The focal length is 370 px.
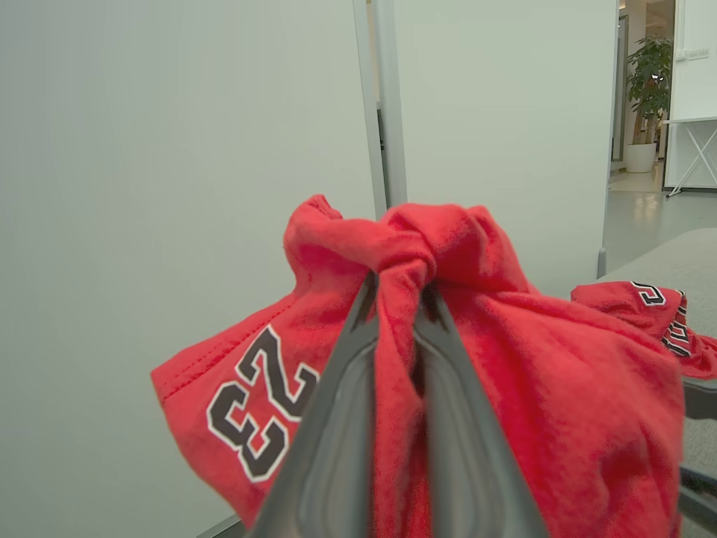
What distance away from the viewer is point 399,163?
0.72 meters

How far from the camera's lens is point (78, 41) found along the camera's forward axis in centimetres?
42.3

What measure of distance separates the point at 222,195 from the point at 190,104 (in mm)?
128

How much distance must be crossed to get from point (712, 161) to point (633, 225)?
53.59 inches

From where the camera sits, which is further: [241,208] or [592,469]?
[241,208]

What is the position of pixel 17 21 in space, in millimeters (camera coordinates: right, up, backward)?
(-371, 269, -390)

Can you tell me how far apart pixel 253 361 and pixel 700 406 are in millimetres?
163

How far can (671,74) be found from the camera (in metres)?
2.93

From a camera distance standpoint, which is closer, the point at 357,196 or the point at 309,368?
the point at 309,368

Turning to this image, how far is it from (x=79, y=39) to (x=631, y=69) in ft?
17.44

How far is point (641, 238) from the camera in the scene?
226.0 centimetres

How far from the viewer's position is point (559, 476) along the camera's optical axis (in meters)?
0.07

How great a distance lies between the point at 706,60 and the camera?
2693 mm

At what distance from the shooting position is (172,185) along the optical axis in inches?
20.22

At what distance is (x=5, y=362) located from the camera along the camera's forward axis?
452mm

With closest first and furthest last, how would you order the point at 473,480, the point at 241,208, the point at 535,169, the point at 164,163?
1. the point at 473,480
2. the point at 164,163
3. the point at 241,208
4. the point at 535,169

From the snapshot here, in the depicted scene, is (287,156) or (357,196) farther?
(357,196)

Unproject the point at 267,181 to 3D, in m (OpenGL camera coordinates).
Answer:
(-0.141, 0.137, -0.584)

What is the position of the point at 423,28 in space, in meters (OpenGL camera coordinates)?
(0.128, 0.473, -0.688)

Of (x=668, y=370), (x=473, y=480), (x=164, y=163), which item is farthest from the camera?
(x=164, y=163)

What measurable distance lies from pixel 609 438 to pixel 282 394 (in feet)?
0.26

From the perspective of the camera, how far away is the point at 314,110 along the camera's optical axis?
602 mm

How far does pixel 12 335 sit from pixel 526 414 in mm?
586
